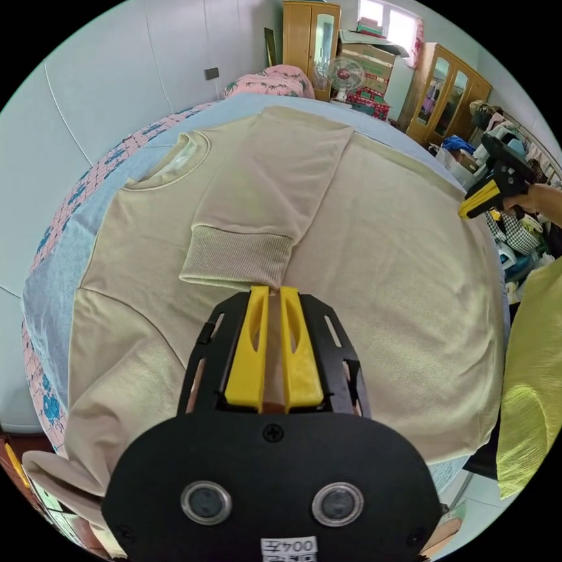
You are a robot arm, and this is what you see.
The point at (x=326, y=143) closer than 30 inches to the lens?
yes

How far is the point at (x=328, y=142) from where the picture was taken in inches?
13.7 inches

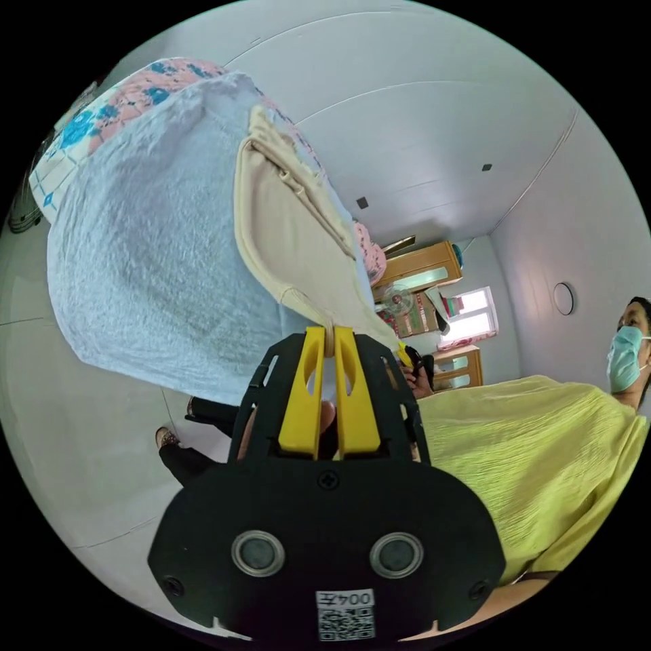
The point at (x=462, y=232) closer than 230 inches to the lens?
yes

How far is the point at (x=165, y=286) from where the picture was taken in inches?
5.8 inches

